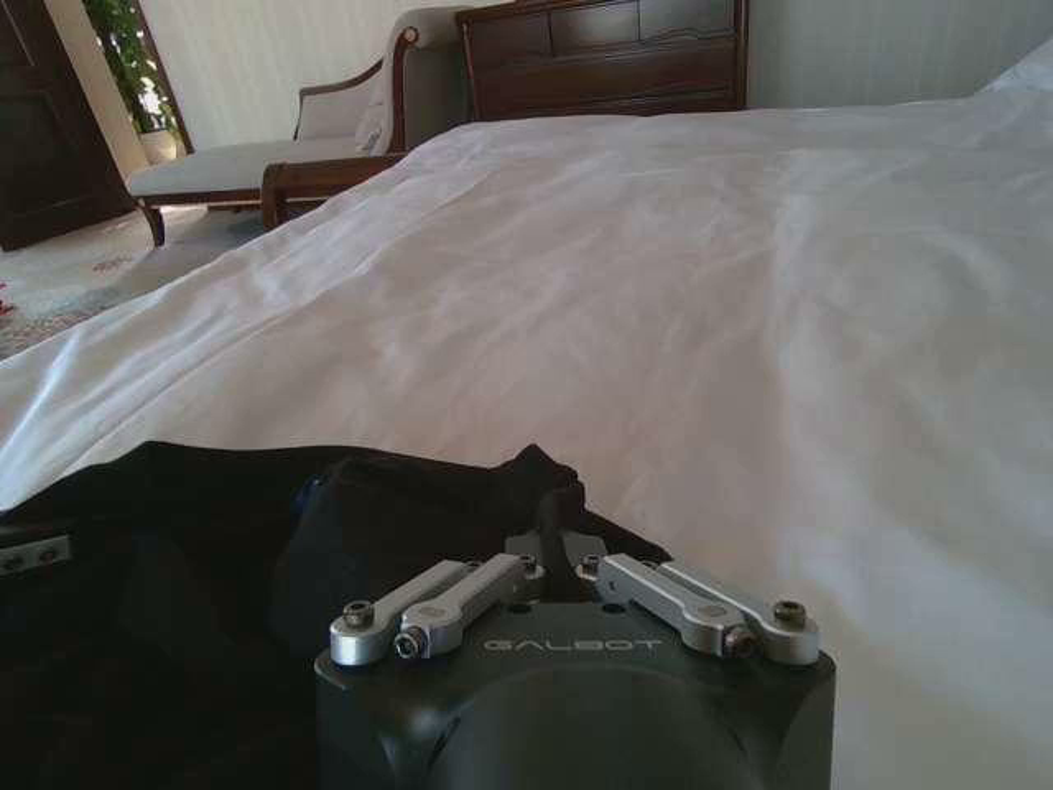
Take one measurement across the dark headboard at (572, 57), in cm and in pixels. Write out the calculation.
Actual size ≈ 111.7 cm
Edge pixels: (467, 61), (745, 52)
Size in pixels = √((745 - 467)² + (61 - 52)²) = 278 px
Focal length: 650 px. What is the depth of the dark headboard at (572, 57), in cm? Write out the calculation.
Depth = focal length · actual size / size in pixels = 650 · 111.7 / 278 = 261.2 cm
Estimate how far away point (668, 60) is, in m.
2.471
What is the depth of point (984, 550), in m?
0.260
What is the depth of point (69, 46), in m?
3.978
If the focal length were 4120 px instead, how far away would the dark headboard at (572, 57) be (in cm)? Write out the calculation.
Depth = focal length · actual size / size in pixels = 4120 · 111.7 / 278 = 1655.4 cm
